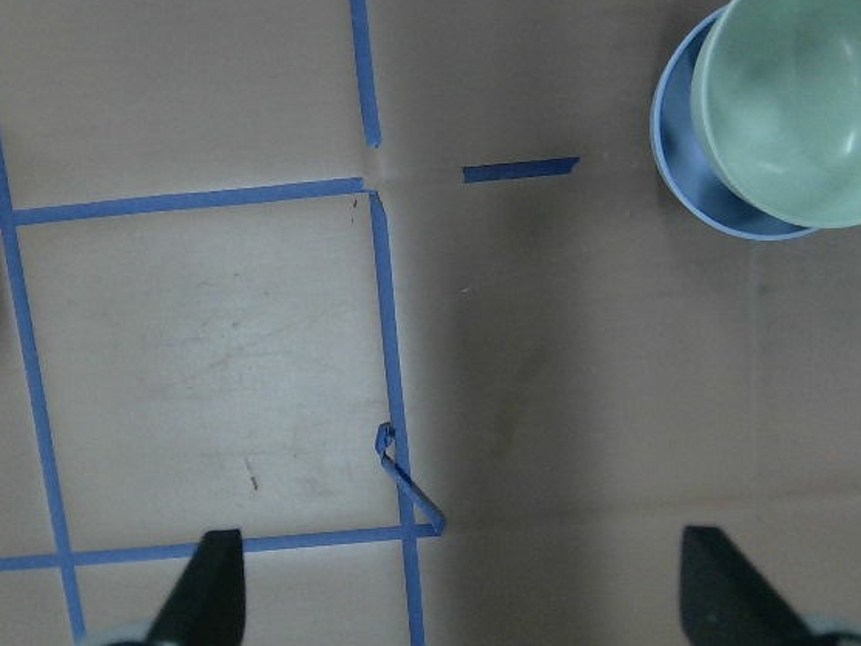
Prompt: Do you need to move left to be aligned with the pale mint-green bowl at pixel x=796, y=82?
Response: No

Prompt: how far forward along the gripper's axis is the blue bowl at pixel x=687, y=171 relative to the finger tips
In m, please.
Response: About 0.256 meters

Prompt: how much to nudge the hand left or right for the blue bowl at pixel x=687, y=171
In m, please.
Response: 0.144 meters right

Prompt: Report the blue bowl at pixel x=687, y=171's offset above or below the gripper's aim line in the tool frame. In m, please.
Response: 0.092 meters up

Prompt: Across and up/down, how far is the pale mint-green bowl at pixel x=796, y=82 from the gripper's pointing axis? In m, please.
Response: 0.219 meters right and 0.147 meters up

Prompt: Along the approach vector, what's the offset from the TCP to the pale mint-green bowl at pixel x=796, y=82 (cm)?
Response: About 28.4 centimeters

